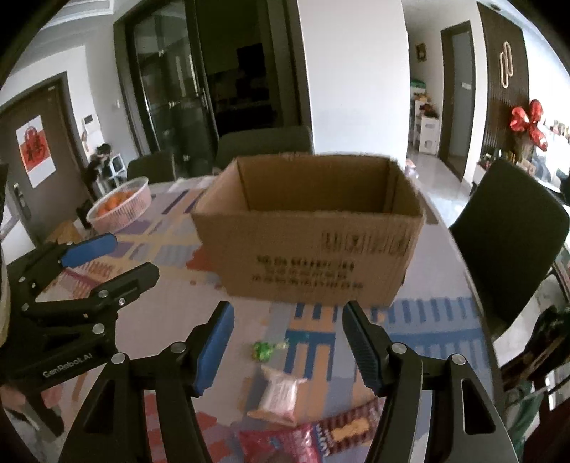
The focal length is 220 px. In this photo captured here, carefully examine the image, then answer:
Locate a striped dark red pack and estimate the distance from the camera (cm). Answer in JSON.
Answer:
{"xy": [351, 429], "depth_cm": 15.4}

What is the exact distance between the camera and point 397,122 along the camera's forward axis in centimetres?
104.8

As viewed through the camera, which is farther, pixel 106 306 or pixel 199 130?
pixel 199 130

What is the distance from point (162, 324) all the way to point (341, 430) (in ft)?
0.927

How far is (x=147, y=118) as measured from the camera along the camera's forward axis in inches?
55.18

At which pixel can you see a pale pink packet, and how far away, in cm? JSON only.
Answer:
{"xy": [281, 391], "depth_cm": 18.1}

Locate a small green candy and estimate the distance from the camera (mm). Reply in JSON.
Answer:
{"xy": [265, 348], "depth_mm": 227}

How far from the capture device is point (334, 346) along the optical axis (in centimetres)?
24.0

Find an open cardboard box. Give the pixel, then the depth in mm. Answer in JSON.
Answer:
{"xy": [313, 242], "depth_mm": 203}

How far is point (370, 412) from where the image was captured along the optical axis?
0.539 feet

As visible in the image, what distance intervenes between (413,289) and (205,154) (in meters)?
1.796

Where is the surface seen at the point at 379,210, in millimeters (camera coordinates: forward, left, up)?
(322, -144, 55)

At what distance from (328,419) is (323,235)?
0.186 metres

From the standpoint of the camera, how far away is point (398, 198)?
0.815ft

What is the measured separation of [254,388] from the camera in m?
0.209

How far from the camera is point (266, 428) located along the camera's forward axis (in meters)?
0.171

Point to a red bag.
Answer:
(281, 445)

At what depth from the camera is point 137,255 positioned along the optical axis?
0.416 meters

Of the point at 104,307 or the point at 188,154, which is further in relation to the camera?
the point at 188,154

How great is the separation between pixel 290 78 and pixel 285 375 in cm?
152.1

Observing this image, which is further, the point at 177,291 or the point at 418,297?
the point at 177,291

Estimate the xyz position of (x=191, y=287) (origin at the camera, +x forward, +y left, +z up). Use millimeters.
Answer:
(333, 159, -70)
